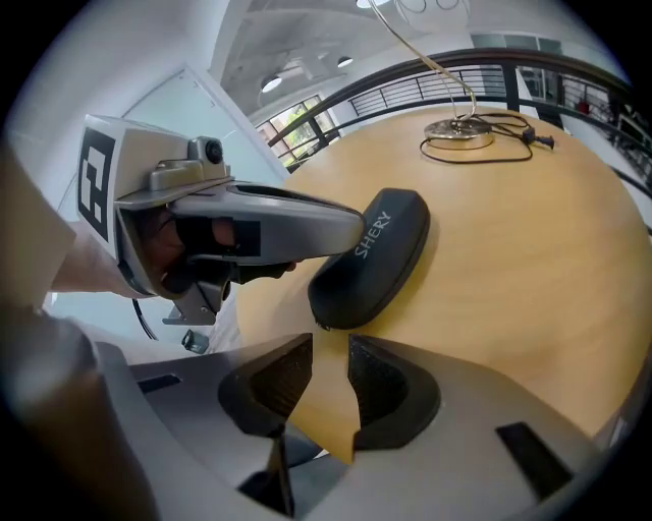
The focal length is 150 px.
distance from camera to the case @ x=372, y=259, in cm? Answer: 11.1cm
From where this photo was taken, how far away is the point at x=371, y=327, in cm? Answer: 13.2cm
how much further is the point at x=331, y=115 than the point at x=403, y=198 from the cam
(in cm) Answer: 371.2cm
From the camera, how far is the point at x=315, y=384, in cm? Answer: 12.6cm
